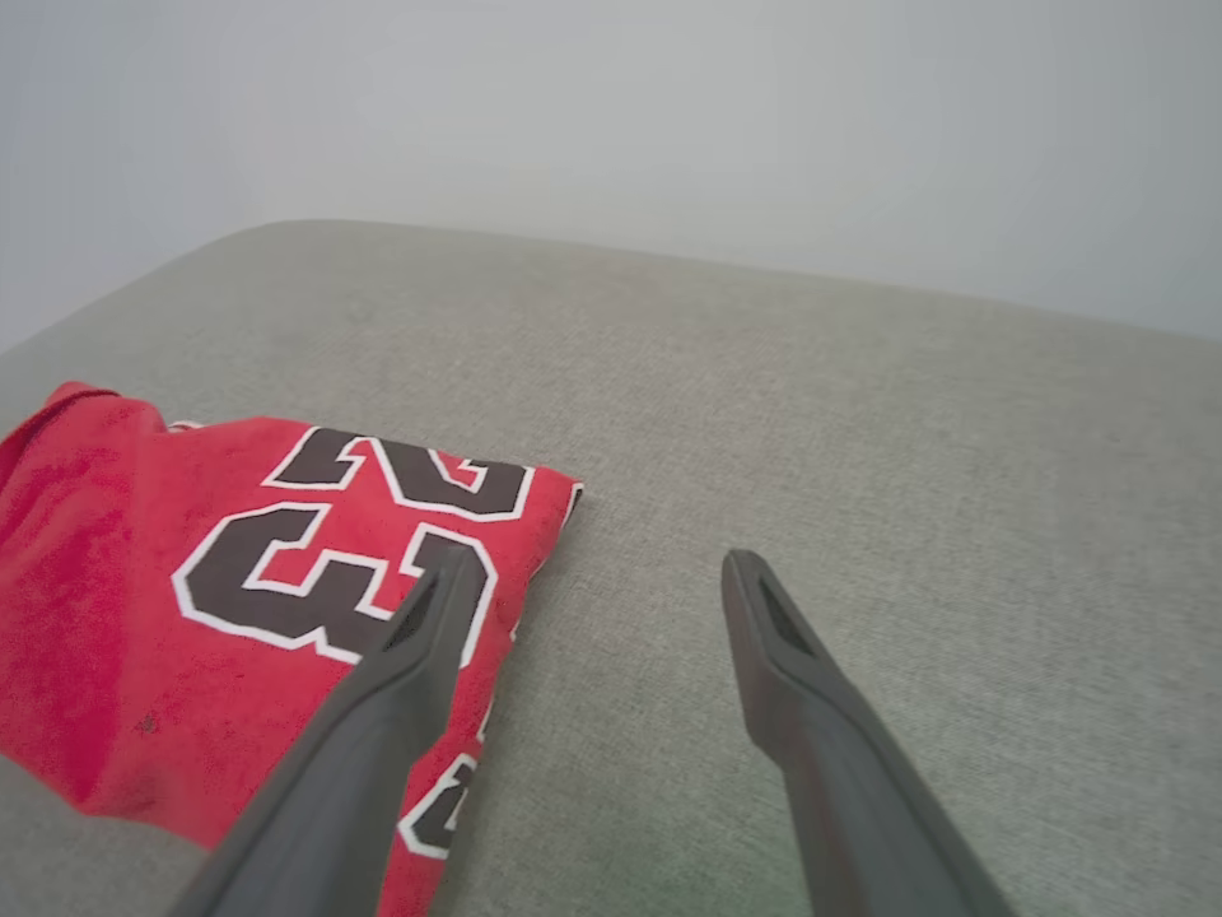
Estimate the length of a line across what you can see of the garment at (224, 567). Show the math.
Physical size ~ 12.2 cm
Endpoints: (139, 819), (275, 419)
Size in the image = sqrt((275 - 139)**2 + (819 - 419)**2) = 422 px
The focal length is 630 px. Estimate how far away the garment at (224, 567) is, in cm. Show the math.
Depth = focal length * physical size / size in the image = 630 * 12.2 / 422 = 18.2 cm
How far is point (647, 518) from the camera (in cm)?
23.1
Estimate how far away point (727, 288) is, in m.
0.367
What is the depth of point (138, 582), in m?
0.171
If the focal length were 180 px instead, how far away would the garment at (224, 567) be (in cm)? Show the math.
Depth = focal length * physical size / size in the image = 180 * 12.2 / 422 = 5.2 cm
